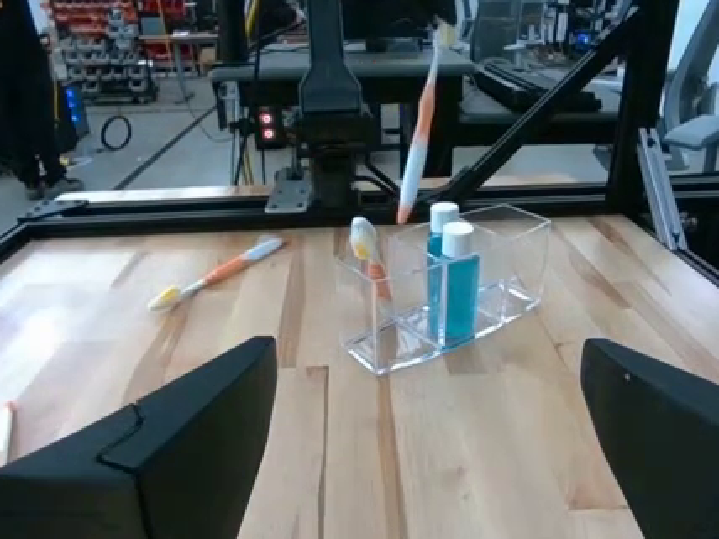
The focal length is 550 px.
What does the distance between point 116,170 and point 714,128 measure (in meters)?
3.442

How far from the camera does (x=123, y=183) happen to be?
344.7cm

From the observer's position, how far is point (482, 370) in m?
0.396

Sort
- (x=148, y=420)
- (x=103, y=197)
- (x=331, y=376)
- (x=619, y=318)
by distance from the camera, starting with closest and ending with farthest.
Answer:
(x=148, y=420) < (x=331, y=376) < (x=619, y=318) < (x=103, y=197)

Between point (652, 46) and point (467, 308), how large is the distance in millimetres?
391

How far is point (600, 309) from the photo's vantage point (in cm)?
46.5

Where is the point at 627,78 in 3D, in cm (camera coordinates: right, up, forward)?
(30.2, 21.6, 59.5)

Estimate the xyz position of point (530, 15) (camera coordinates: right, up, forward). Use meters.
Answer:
(1.223, 1.816, 3.808)

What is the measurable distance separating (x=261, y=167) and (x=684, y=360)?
28.83 inches

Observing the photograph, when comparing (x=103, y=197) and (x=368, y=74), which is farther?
(x=368, y=74)

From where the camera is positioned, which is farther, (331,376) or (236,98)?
(236,98)

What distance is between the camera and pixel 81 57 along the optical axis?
4.472 metres

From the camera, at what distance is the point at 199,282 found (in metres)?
0.528

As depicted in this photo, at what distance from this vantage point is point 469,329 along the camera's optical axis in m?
0.428

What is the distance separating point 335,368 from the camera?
405 mm

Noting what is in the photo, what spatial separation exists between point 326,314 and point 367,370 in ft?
0.283

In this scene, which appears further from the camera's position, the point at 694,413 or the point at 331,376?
the point at 331,376

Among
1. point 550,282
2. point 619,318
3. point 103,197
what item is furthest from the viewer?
point 103,197

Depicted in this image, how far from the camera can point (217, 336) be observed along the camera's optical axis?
0.450 metres

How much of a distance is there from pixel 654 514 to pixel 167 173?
3.829 m

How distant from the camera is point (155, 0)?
438.3cm

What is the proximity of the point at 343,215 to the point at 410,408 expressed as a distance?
0.341m

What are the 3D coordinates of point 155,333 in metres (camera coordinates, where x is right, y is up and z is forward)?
(-0.169, -0.053, 0.459)
